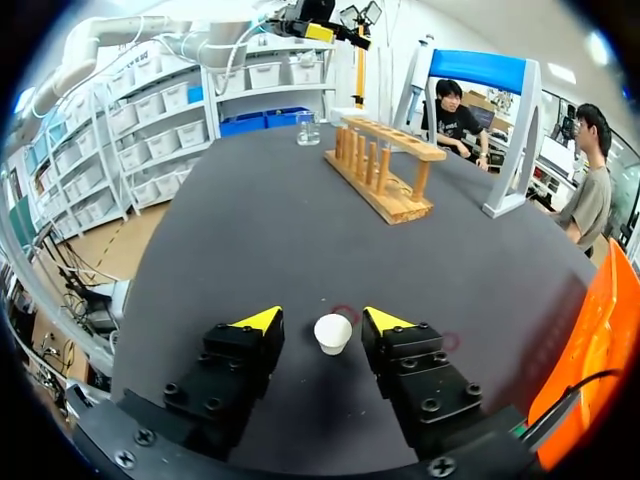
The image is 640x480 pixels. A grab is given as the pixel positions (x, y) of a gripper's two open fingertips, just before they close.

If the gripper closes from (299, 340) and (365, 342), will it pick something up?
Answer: Yes

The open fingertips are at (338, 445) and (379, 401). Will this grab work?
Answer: No

